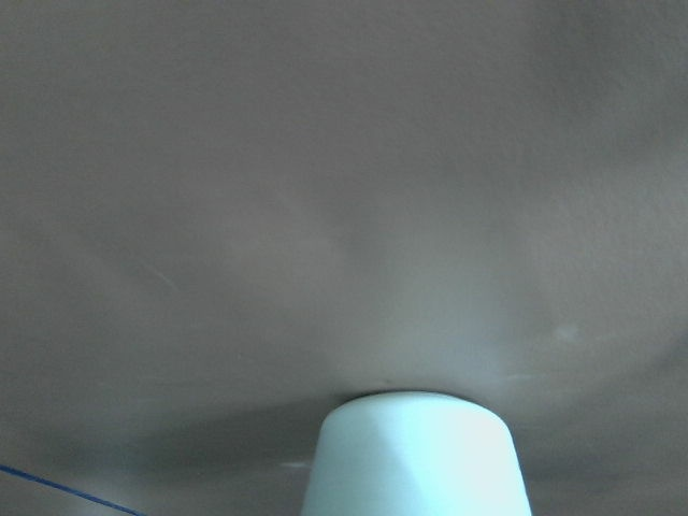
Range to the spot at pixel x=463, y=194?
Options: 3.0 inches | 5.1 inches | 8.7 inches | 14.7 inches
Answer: 3.0 inches
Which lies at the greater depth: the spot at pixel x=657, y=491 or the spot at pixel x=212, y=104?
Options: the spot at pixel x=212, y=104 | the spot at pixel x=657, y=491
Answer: the spot at pixel x=657, y=491
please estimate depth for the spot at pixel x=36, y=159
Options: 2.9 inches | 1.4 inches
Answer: 2.9 inches
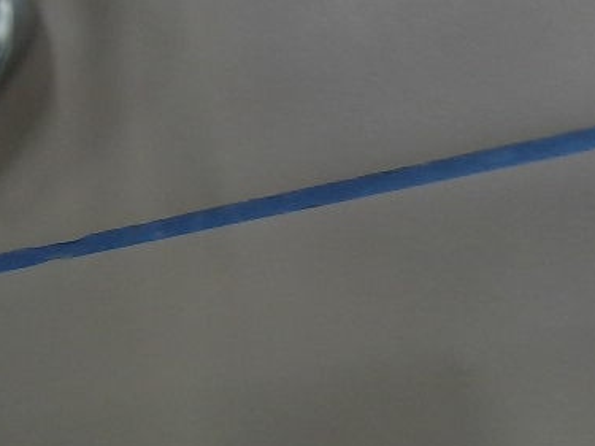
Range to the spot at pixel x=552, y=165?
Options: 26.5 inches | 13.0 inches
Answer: 13.0 inches
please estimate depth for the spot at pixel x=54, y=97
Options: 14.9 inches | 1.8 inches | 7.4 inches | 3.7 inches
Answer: 14.9 inches
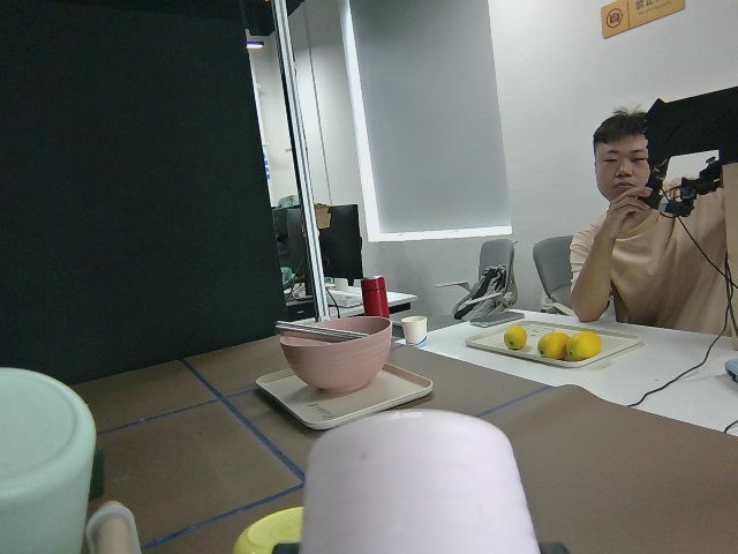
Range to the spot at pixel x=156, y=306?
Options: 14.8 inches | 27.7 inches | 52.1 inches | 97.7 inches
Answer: 52.1 inches
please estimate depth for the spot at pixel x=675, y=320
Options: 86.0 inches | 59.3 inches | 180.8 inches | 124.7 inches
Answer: 59.3 inches
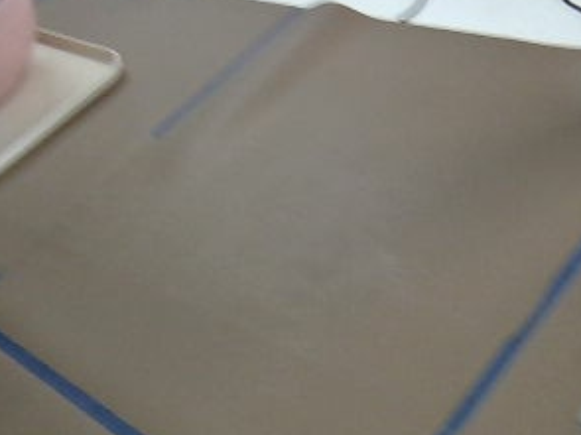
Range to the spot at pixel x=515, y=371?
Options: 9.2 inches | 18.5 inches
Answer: 18.5 inches
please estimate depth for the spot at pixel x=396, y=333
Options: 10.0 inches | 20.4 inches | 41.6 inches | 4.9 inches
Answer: 20.4 inches
